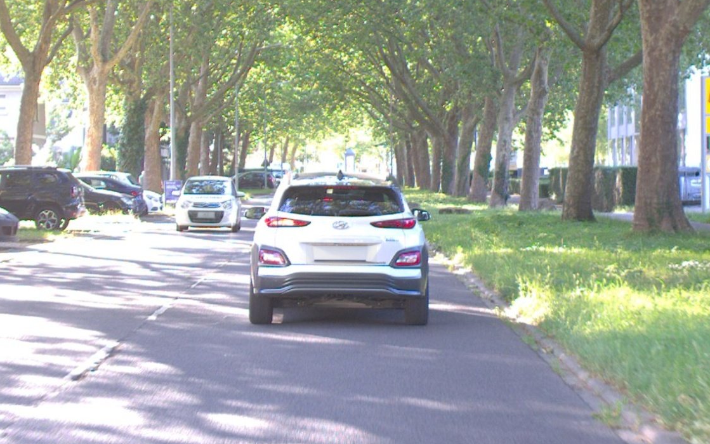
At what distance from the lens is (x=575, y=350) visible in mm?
19098

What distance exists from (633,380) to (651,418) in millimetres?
2305

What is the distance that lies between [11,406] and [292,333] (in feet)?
23.2

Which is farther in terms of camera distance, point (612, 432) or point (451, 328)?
point (451, 328)

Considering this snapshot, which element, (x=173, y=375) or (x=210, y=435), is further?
(x=173, y=375)

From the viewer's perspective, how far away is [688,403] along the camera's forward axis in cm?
1370

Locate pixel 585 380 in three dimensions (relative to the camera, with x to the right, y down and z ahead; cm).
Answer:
(180, 122, 1695)

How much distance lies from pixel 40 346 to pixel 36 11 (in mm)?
49366

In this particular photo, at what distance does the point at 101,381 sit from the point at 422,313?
5.64 metres

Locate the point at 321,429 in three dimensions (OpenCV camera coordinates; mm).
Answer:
(-210, 1290, 13649)

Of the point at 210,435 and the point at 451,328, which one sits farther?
the point at 451,328

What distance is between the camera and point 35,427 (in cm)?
1342

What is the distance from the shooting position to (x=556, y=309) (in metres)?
23.0

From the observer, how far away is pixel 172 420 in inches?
546

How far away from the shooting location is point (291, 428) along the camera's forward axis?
13658 millimetres

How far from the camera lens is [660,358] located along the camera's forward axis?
16.4 m

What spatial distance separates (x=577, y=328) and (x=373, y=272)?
2183 mm

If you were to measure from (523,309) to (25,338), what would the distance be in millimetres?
7462

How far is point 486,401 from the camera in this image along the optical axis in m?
15.3

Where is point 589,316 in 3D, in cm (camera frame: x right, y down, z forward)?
(226, 91, 2103)

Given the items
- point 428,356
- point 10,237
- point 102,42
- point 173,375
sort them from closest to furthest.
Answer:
point 173,375, point 428,356, point 10,237, point 102,42

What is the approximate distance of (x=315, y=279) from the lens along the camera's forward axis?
20888 millimetres

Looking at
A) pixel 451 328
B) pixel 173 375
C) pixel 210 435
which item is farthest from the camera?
pixel 451 328
